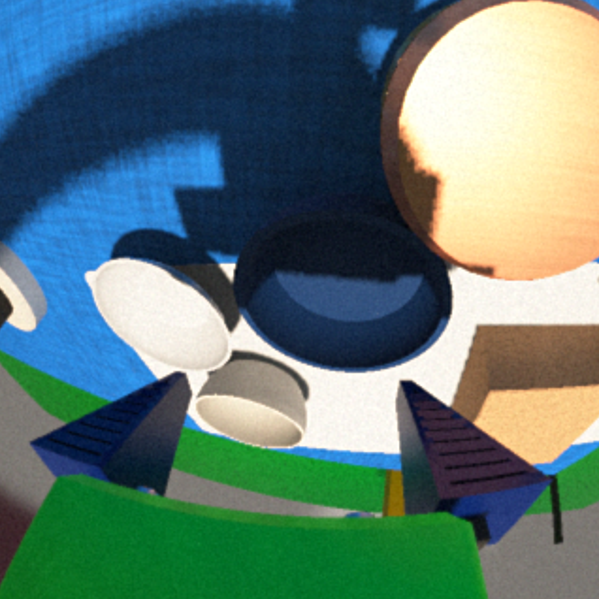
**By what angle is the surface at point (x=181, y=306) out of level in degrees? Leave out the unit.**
0

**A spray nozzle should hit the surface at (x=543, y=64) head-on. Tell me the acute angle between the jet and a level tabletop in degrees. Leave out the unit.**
90

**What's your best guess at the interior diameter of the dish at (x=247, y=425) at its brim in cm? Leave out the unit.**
7

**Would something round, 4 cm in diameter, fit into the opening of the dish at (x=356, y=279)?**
yes

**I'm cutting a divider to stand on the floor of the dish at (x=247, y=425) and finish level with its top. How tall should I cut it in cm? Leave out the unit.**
3

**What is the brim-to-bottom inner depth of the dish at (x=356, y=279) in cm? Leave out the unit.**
2

